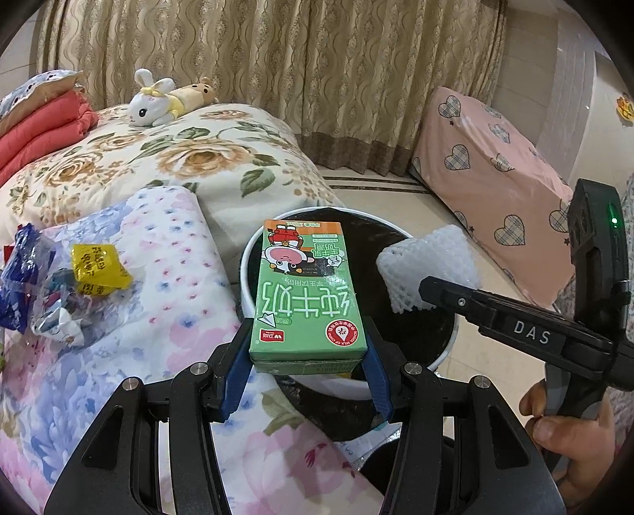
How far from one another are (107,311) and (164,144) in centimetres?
38.3

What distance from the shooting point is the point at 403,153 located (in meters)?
1.645

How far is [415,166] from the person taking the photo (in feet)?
5.424

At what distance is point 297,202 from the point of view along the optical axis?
0.410 m

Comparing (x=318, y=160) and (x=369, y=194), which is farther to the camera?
(x=318, y=160)

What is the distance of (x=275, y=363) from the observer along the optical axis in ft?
0.312

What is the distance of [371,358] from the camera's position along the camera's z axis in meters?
0.089

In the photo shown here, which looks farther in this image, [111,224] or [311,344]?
[111,224]

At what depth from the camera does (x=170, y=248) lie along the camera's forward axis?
24.2cm

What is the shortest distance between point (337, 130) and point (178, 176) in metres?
1.378

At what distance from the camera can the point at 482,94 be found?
1.322 m

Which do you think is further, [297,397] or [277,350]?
[297,397]

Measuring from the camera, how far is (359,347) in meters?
0.093

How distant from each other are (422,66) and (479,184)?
917 mm

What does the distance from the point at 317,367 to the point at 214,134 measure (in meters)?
0.513

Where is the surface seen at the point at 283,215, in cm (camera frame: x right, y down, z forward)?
(-2.2, -4.5, 24.1)

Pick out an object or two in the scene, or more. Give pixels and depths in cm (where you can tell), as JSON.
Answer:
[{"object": "pastel pillow", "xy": [130, 316], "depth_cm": 17.5}, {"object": "black bag", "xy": [368, 290]}, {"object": "green milk carton", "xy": [305, 292], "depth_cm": 11.0}, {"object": "red blanket", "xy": [44, 130]}, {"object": "pink heart-print covered box", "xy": [495, 186], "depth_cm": 104.1}, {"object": "yellow packet", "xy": [98, 265], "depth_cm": 15.8}]

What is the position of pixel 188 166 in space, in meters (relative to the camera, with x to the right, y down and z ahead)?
(-0.203, -0.162, 0.367)
